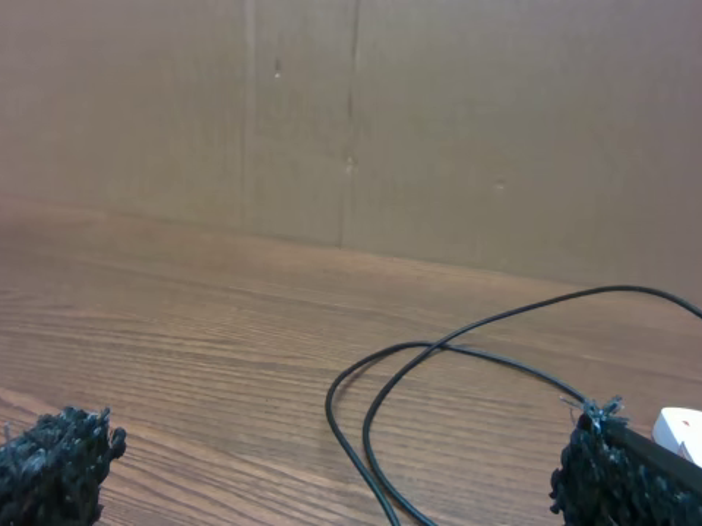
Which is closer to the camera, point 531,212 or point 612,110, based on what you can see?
point 612,110

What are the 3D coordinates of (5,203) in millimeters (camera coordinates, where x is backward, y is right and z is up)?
(-744, -554, 95)

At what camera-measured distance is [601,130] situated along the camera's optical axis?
524mm

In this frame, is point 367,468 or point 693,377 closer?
point 367,468

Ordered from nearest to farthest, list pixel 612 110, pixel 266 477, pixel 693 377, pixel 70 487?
1. pixel 70 487
2. pixel 266 477
3. pixel 693 377
4. pixel 612 110

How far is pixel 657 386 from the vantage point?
41.8cm

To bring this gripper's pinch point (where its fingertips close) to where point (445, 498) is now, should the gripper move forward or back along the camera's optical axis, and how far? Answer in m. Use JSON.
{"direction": "forward", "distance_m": 0.205}

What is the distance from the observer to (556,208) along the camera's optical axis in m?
0.57

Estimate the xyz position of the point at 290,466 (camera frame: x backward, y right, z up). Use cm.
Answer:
(-31.6, -4.1, -13.6)

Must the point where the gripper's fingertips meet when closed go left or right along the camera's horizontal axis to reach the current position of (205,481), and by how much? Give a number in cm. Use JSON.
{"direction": "left", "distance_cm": 9.1}

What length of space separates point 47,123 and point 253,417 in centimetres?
62.4

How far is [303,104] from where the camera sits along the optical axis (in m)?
0.60

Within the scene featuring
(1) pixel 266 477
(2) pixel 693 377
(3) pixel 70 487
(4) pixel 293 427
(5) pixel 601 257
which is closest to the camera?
(3) pixel 70 487

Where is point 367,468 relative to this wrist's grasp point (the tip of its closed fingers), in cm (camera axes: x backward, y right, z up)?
(-22.6, 1.3, -10.5)

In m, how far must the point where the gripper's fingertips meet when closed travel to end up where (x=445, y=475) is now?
0.26

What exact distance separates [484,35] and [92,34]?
0.52m

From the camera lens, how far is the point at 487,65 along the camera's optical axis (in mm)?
530

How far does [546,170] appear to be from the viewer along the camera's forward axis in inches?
21.85

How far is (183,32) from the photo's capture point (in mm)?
606

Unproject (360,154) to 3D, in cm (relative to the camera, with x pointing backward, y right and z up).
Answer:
(-60.7, 1.2, 13.9)

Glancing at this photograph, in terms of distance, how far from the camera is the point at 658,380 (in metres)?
0.42

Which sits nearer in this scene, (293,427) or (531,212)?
(293,427)

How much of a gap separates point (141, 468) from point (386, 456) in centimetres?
16.3

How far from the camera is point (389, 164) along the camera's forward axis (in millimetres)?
602

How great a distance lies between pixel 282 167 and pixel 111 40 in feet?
0.96

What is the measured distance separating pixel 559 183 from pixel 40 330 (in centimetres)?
57.0

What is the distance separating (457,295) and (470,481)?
26.2cm
